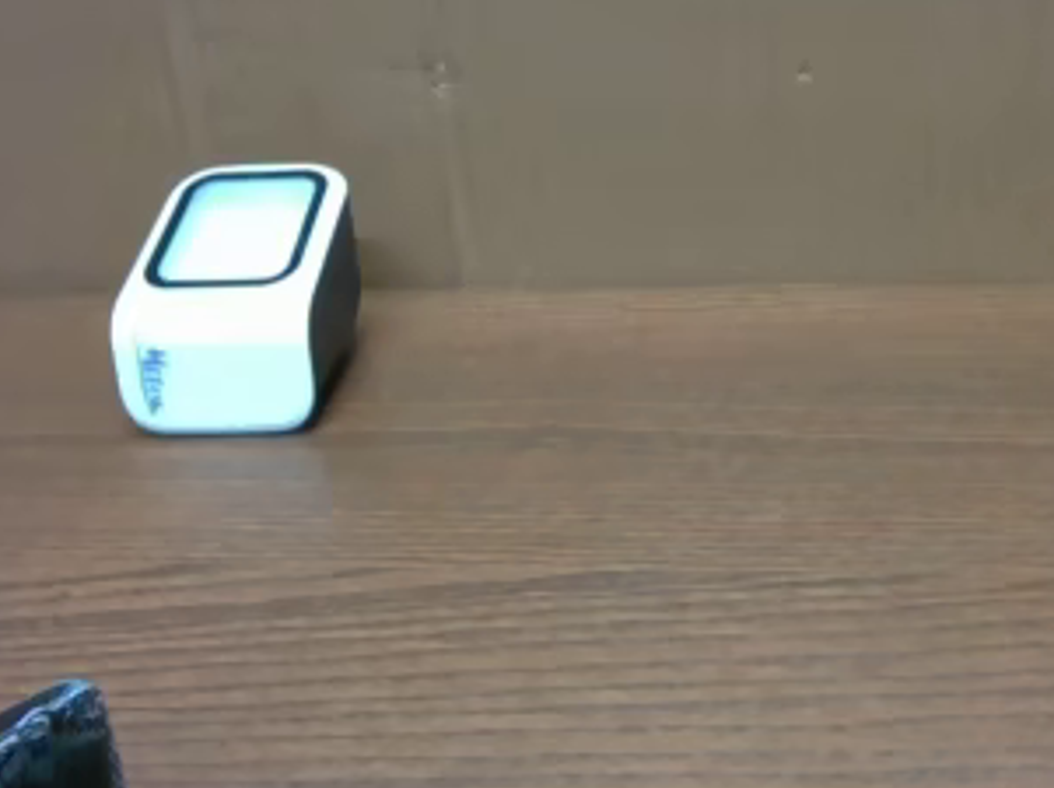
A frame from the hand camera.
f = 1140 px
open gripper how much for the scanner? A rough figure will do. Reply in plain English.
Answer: A grasp on the scanner requires a jaw opening of about 109 mm.
